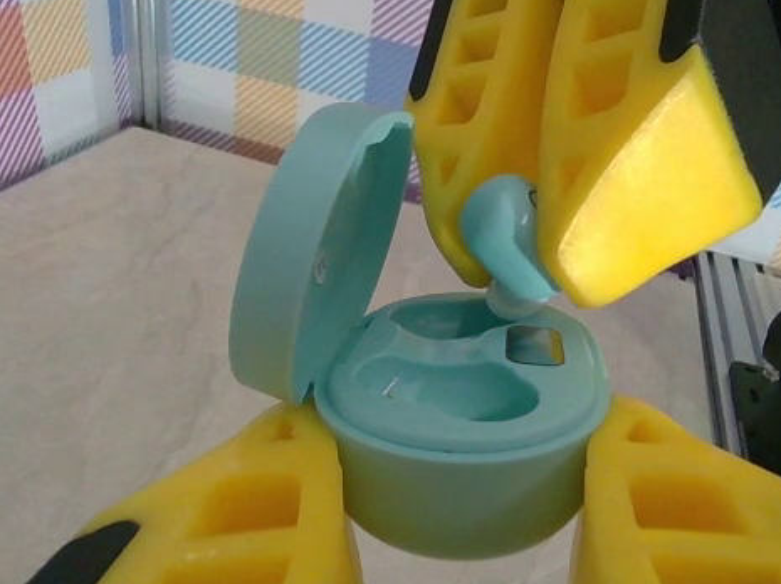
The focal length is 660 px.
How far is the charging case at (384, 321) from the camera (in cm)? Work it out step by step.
Physical span: about 5.2 cm
Endpoints: (269, 184), (558, 529)
Apparent span = sqrt((558 - 269)^2 + (529 - 184)^2) = 450 px
Distance from the camera = focal length * physical span / apparent span = 660 * 5.2 / 450 = 7.6 cm
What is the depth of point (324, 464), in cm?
7.0
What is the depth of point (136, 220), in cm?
65.5
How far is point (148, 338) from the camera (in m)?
0.518
